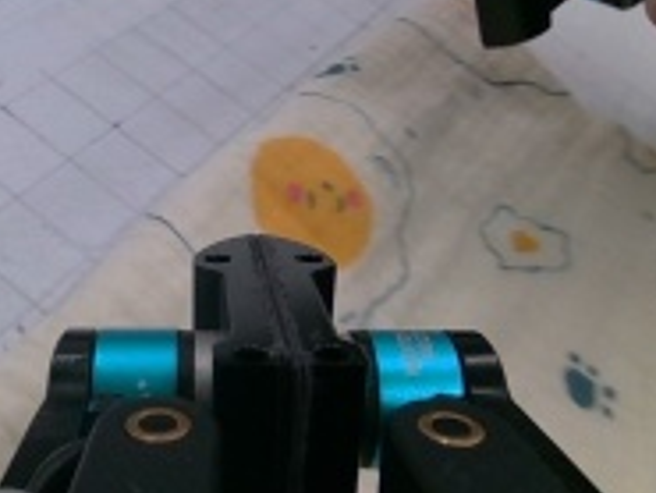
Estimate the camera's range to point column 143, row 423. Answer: 0.063 metres.
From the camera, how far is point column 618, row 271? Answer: 0.263 metres.
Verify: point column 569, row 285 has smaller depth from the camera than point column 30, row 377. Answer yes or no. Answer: No.
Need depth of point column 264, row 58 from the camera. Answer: 0.254 metres.
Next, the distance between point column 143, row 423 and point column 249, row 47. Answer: 0.208 metres.
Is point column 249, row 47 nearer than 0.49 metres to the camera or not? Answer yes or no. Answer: Yes.
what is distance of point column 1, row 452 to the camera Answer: 0.139 metres.
